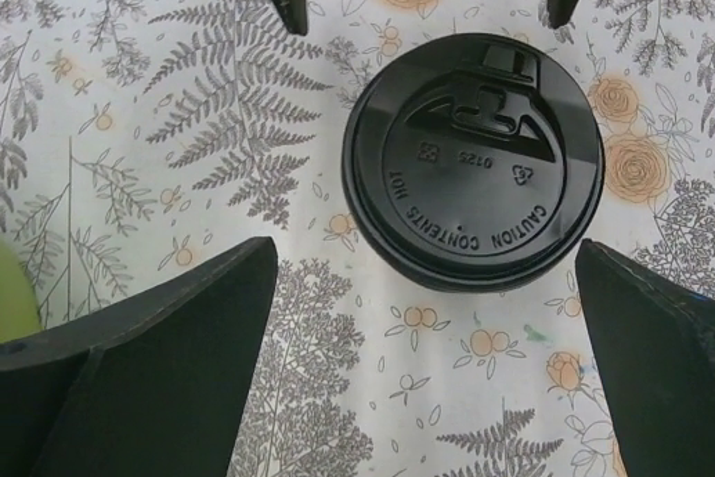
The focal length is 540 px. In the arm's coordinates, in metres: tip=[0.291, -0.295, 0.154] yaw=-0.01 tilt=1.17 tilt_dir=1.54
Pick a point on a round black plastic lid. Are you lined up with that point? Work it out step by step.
Round black plastic lid: at (473, 162)
Spot straight below the gripper: (423, 264)
Gap right in the image ≈ 0.016 m
Gap up in the image ≈ 0.032 m
Image right, in the arm's axes = (cos(yaw), sin(yaw)) = (cos(-0.01), sin(-0.01)) = (1.000, -0.010)
Image up, in the arm's axes = (-sin(yaw), cos(yaw)) = (0.010, 1.000)
Move = gap right * image right + gap up * image up = 0.016 * (1.000, -0.010) + 0.032 * (0.010, 1.000) = (0.016, 0.032) m
Goal = tip + move = (0.291, -0.295) + (0.016, 0.032) = (0.307, -0.263) m
Distance to move = sqrt(0.016^2 + 0.032^2) = 0.036 m
Lined up (within 0.02 m)? 0.036 >= 0.02, so no
